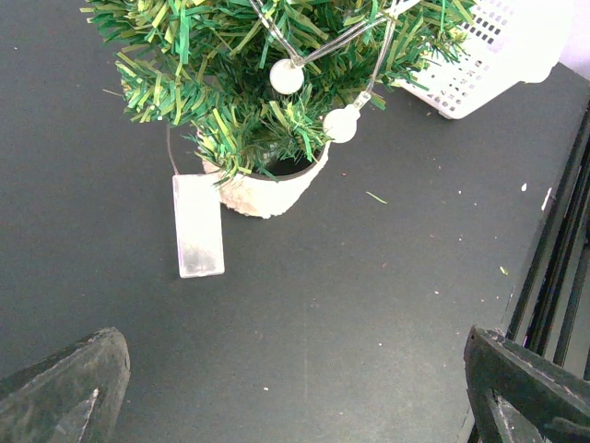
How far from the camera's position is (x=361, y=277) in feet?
1.043

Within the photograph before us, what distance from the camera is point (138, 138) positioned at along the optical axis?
0.332 m

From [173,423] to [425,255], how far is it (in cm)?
25.2

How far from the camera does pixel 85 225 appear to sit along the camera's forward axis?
28.2 centimetres

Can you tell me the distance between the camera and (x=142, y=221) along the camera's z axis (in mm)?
295

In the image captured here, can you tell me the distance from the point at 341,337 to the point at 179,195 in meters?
0.167

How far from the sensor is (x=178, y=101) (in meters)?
0.163

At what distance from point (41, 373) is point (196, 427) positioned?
0.196 m

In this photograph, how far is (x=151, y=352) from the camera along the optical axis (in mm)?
251

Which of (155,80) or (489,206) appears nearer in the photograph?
(155,80)

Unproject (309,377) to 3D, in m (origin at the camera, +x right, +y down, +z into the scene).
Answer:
(0.010, 0.113, 0.268)

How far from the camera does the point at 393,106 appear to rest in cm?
44.0

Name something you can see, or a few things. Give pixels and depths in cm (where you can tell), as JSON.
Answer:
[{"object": "black rail", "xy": [553, 258], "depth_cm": 38.8}, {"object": "pale rectangular tag", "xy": [198, 226], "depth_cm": 27.7}, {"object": "white mesh basket", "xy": [498, 55]}, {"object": "dark counter", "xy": [304, 305], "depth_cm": 29.4}]

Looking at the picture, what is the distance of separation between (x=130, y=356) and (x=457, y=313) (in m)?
0.270

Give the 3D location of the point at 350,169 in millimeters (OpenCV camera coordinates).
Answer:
(56, -57, 375)

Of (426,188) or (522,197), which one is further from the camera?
(522,197)

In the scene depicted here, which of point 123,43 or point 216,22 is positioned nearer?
point 216,22

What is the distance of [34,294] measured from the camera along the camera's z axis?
250mm
